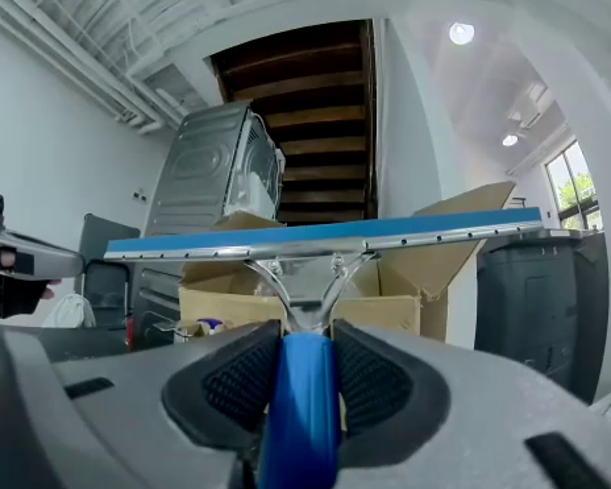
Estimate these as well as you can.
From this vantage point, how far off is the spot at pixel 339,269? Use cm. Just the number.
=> 11.7
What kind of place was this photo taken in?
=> An indoor storage or utility area
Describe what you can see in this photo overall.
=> A gripper holds a tool with a blue handle and a wide metal and blue head, which looks like a squeegee. Behind it is a cardboard box, with a tall grey metal appliance to the left and dark bins to the right. The room has white walls, and the underside of a wooden staircase shows at the back.
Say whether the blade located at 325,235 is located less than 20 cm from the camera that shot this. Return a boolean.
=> true
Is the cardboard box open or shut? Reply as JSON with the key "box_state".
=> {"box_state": "open"}
